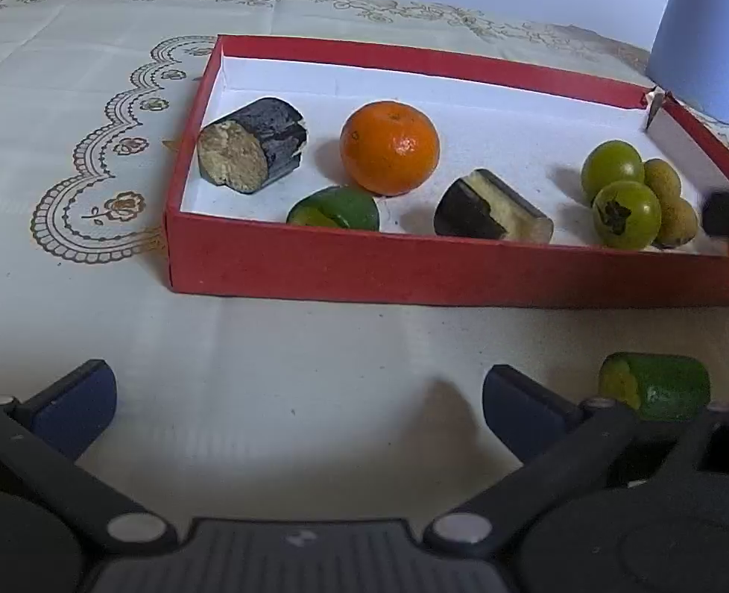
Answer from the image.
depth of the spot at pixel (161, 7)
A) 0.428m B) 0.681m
A
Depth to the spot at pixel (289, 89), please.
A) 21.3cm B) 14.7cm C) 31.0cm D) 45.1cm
C
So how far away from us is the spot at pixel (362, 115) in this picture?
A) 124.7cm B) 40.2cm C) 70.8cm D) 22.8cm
D
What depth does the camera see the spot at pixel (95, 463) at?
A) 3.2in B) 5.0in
B
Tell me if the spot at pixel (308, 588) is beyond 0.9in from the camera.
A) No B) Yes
B
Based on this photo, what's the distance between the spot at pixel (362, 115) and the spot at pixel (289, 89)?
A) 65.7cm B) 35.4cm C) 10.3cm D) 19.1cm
C
